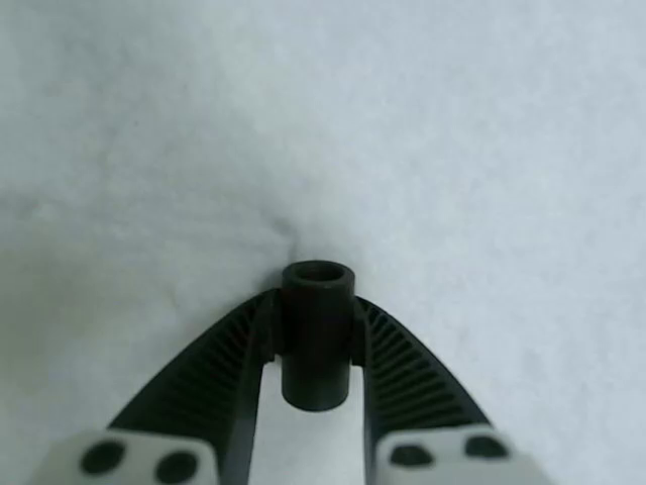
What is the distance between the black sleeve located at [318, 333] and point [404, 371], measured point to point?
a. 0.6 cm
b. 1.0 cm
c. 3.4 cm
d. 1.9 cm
c
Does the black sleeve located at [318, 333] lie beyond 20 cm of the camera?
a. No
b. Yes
a
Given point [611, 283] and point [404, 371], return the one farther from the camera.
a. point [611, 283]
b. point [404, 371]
a
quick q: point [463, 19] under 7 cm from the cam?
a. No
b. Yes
a
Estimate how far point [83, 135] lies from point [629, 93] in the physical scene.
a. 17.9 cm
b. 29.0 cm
a
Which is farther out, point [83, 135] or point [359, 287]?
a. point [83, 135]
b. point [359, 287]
b
